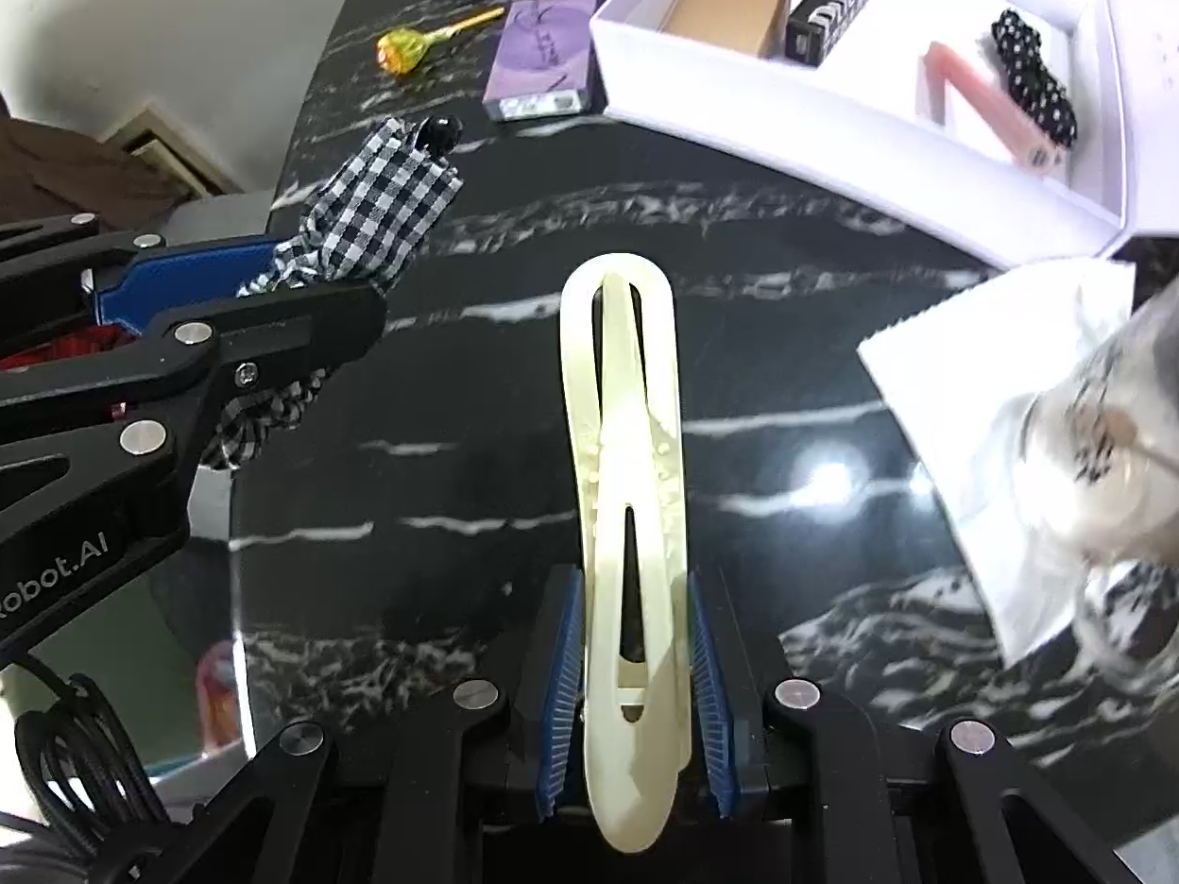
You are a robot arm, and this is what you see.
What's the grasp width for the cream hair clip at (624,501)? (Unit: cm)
2.1 centimetres
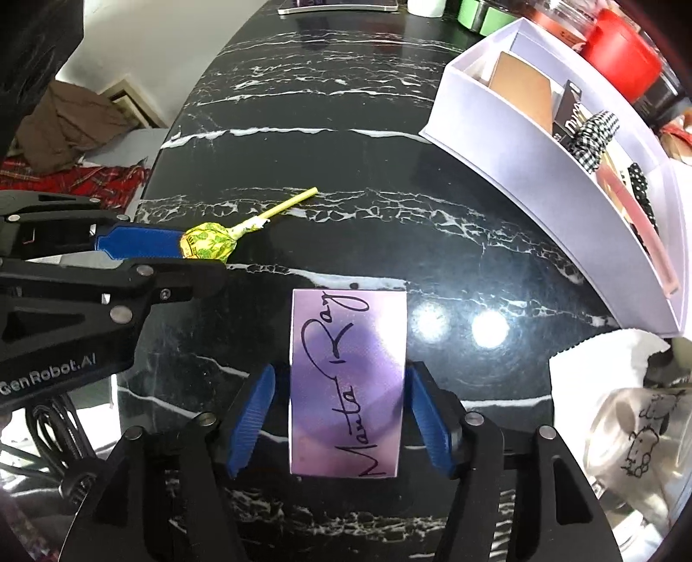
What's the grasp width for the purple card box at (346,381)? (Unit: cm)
4.8 centimetres
